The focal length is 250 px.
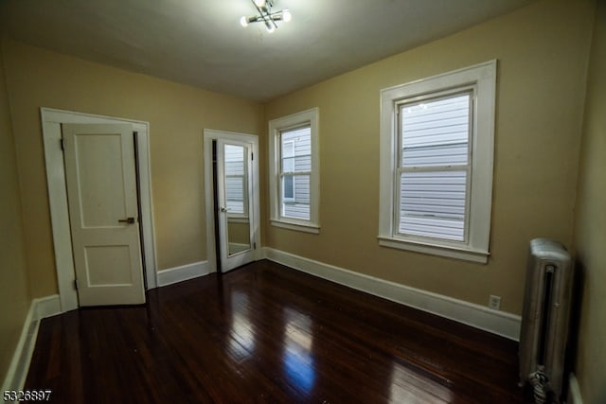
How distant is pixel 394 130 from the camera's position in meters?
2.70

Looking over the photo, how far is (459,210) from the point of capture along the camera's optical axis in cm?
236

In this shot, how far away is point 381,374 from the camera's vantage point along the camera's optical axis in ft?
5.65

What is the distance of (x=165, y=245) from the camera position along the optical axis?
3.28 m

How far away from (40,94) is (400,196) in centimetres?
379

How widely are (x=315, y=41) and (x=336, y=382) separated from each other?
9.25 feet

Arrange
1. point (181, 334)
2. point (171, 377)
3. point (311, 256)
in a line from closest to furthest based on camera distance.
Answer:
point (171, 377)
point (181, 334)
point (311, 256)

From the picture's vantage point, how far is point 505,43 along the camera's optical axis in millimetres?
1993

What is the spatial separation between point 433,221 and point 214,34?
274 centimetres

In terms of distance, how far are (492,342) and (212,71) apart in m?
3.88

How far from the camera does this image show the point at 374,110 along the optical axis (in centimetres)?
281

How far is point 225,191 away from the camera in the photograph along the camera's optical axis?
3736 mm

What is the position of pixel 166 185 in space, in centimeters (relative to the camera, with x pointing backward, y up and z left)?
(-325, 21, 180)

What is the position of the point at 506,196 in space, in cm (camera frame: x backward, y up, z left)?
(-207, 5, -170)

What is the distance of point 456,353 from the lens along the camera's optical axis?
192cm

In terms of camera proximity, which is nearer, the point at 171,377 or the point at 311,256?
the point at 171,377

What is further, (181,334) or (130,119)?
(130,119)

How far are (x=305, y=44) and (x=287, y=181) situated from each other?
78.8 inches

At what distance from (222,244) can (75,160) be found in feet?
6.36

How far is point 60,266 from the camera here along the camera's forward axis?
8.46 ft

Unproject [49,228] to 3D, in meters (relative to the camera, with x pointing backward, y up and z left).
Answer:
(-2.52, -0.27, 2.58)

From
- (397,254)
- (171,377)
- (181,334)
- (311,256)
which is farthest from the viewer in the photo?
(311,256)

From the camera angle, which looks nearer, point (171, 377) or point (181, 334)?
point (171, 377)
